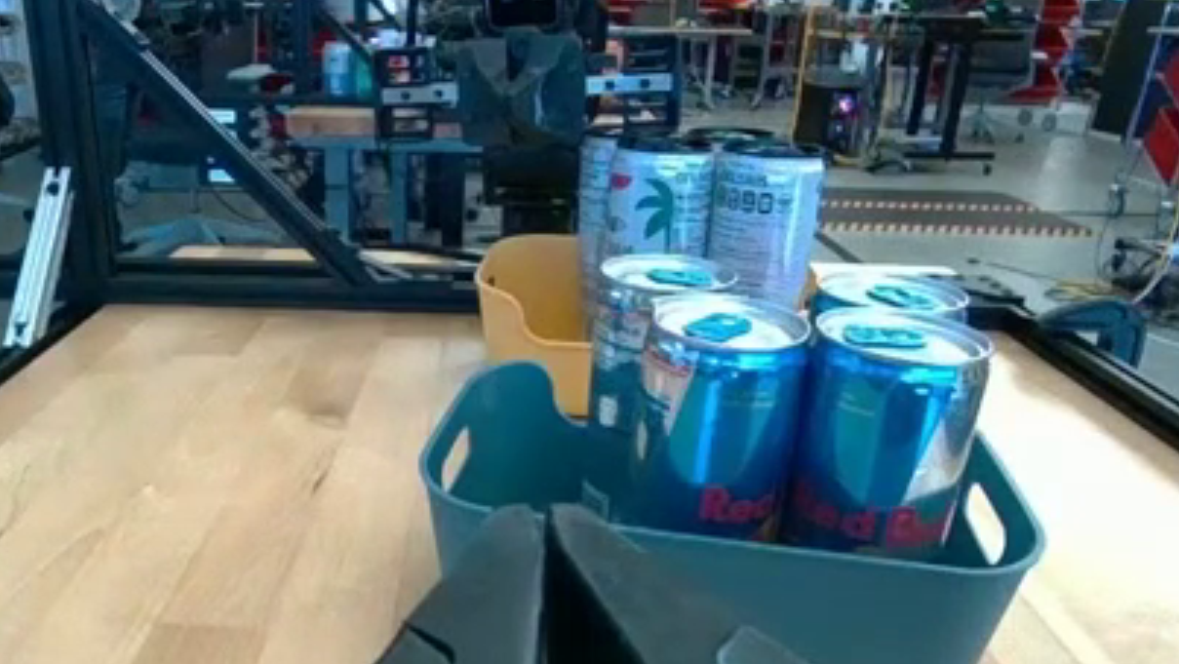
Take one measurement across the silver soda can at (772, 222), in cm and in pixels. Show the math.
Actual size ~ 5.7 cm
Opposite edges: (711, 214), (815, 229)
Apparent size = sqrt((815 - 711)**2 + (229 - 214)**2) = 105 px
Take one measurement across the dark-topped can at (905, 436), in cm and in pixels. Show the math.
Actual size ~ 4.7 cm
Opposite edges: (807, 421), (968, 447)
Apparent size = sqrt((968 - 807)**2 + (447 - 421)**2) = 163 px
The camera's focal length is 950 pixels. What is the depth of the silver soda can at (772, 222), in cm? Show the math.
Distance from the camera = focal length * actual size / apparent size = 950 * 5.7 / 105 = 51.6 cm
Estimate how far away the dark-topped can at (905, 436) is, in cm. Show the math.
Distance from the camera = focal length * actual size / apparent size = 950 * 4.7 / 163 = 27.4 cm
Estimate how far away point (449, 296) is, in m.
0.769
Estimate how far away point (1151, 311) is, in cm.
356.8
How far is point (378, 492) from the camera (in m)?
0.487
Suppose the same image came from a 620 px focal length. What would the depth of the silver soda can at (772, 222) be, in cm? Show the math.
Distance from the camera = focal length * actual size / apparent size = 620 * 5.7 / 105 = 33.7 cm
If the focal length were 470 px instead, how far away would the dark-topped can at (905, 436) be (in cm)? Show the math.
Distance from the camera = focal length * actual size / apparent size = 470 * 4.7 / 163 = 13.6 cm
